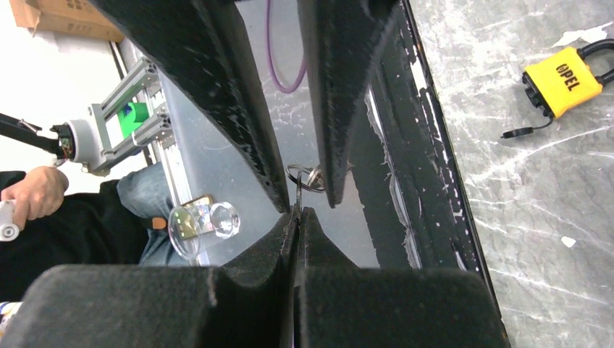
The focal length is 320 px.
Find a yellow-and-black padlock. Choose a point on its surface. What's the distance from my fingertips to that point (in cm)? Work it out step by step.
Where the fingertips would meet: at (300, 212), depth ≈ 14.9 cm
Yellow-and-black padlock: at (559, 80), depth ≈ 24.8 cm
Ahead = object depth - fingertip depth = 24.8 - 14.9 = 9.9 cm
Right of the fingertips ≈ 20.3 cm
Down from the fingertips ≈ -9.2 cm
Total distance = sqrt(ahead^2 + right^2 + down^2) = sqrt(9.9^2 + 20.3^2 + (-9.2)^2) = 24.4 cm
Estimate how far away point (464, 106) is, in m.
0.32
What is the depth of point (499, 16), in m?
0.29
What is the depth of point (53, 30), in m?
2.05
